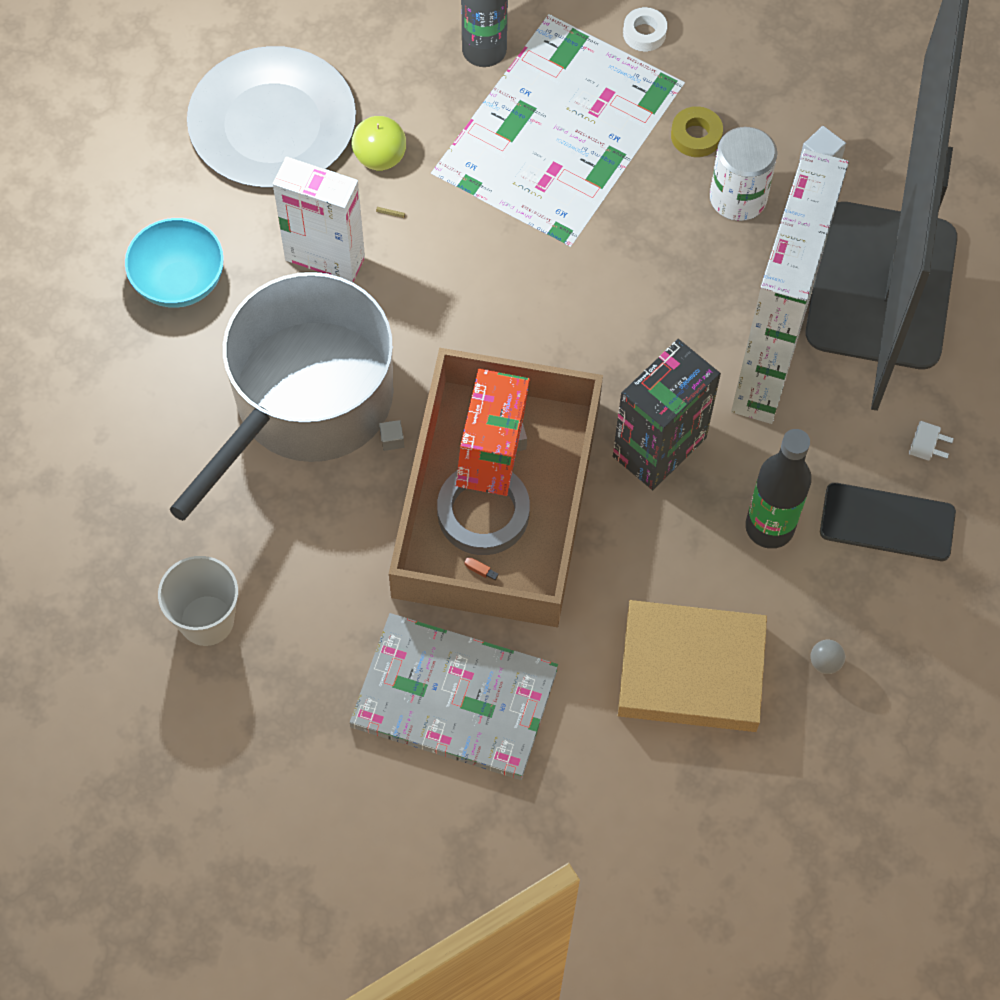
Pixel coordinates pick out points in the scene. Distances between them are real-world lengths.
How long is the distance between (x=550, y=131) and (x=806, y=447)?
0.671 m

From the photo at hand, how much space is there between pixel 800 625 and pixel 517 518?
356 mm

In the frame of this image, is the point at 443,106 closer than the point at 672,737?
No

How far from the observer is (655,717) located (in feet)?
7.972

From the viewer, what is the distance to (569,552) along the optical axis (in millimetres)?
2445

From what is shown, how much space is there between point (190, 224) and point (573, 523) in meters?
0.635

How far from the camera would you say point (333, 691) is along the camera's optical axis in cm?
245.2

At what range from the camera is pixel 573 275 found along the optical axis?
105.70 inches

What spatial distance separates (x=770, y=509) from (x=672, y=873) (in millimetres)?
428

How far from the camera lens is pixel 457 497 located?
2552 millimetres

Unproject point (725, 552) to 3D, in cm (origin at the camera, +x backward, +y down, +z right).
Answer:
(-252.9, 6.3, 26.9)

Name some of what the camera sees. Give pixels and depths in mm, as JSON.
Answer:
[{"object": "block", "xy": [391, 435], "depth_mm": 2560}, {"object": "plate", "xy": [270, 113], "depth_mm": 2777}]

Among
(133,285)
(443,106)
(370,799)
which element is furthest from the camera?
(443,106)

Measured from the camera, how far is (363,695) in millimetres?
2432

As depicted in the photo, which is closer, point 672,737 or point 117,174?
point 672,737

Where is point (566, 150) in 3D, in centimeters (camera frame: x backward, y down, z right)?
(-276.2, -45.5, 8.7)

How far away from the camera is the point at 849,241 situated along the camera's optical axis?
2.698 meters

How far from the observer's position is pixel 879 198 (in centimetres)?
273.6
